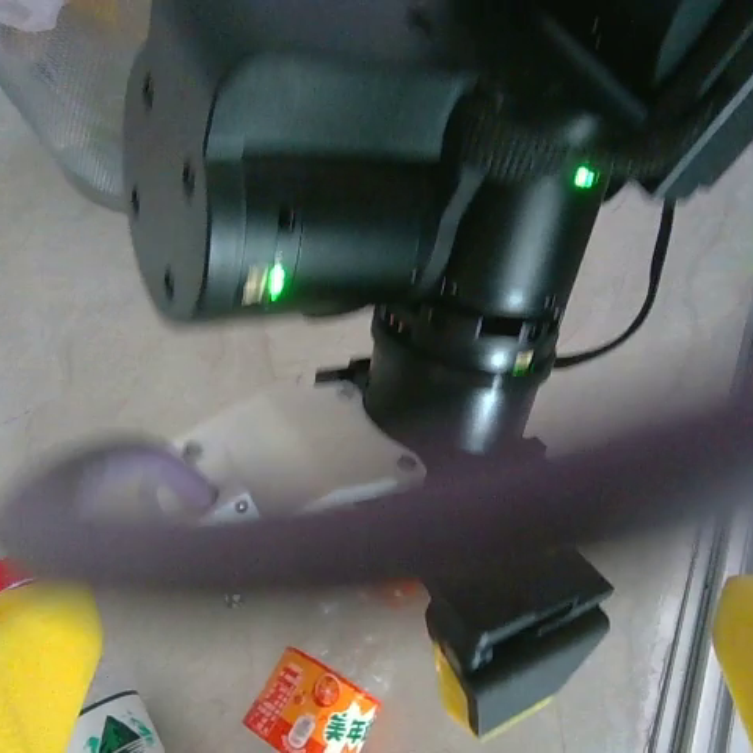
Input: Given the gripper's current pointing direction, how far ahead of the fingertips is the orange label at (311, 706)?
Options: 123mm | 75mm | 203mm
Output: 123mm
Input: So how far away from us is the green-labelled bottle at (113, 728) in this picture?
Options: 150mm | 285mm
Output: 285mm
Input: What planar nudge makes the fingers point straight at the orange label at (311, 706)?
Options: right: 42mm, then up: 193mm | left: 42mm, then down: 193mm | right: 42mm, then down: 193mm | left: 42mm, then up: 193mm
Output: left: 42mm, then down: 193mm
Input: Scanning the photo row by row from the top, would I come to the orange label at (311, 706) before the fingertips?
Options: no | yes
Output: no
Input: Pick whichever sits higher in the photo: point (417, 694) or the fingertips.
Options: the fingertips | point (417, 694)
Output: the fingertips
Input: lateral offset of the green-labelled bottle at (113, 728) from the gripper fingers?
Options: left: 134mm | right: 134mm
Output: left: 134mm
